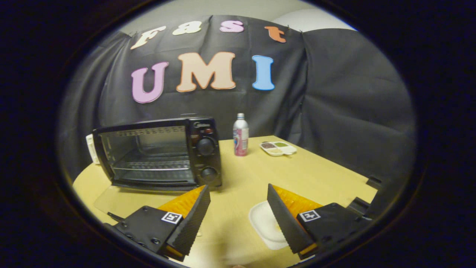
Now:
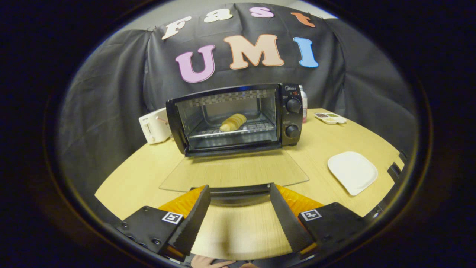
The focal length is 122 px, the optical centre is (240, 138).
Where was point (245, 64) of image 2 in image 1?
[193, 86]
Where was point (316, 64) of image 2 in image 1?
[271, 86]
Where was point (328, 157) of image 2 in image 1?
[255, 204]
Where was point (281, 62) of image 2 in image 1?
[232, 85]
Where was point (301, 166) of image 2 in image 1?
[218, 214]
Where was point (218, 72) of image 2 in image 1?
[166, 94]
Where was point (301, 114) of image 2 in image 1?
[218, 154]
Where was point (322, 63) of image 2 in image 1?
[280, 84]
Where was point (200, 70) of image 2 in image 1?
[149, 90]
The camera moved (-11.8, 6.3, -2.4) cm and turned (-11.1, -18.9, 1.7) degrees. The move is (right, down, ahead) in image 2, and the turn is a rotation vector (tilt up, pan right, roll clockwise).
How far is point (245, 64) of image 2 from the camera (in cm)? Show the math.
Match in image 1: (193, 86)
Lens distortion: too large to triangulate
Depth by eye ≈ 61.8 cm
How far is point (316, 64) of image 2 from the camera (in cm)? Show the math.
Match in image 1: (271, 86)
Lens distortion: too large to triangulate
Depth by eye ≈ 57.3 cm
